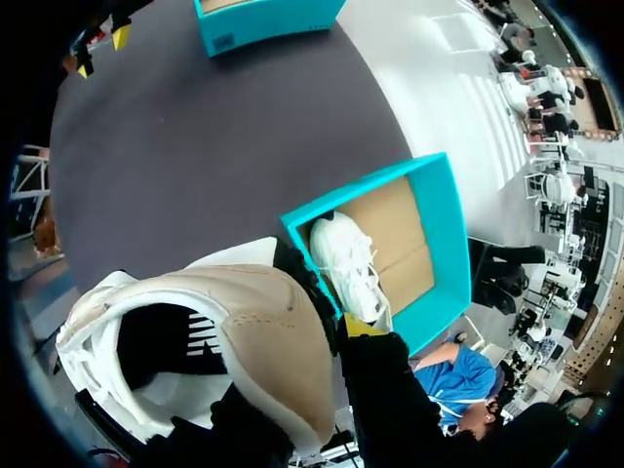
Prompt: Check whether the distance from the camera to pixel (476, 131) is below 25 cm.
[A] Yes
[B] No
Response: B

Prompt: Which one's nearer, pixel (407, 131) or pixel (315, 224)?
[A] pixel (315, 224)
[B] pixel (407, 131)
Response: A

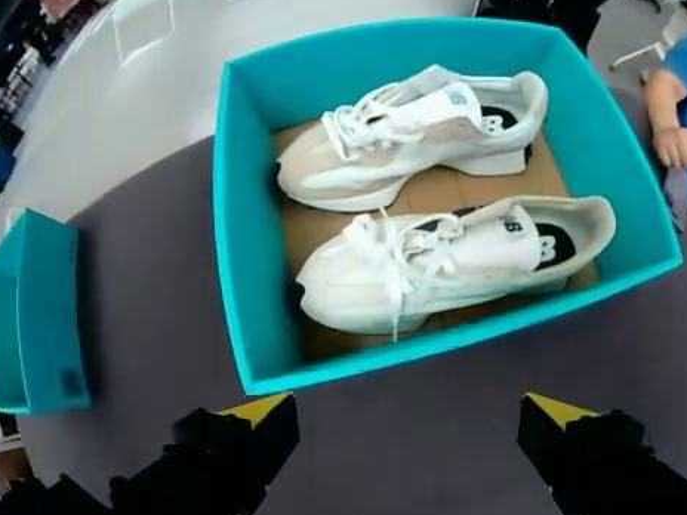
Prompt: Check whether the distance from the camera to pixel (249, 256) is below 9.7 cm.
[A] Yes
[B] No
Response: B

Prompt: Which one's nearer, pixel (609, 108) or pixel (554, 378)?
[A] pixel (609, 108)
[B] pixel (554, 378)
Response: A

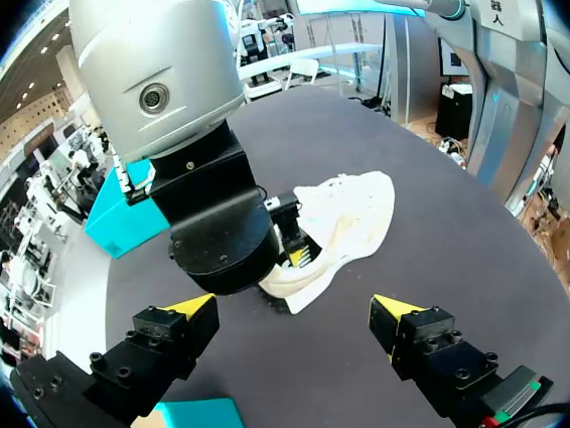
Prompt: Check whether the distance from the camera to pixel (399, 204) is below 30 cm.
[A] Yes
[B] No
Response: B

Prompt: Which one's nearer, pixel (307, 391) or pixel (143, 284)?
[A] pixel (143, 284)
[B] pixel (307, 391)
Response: B

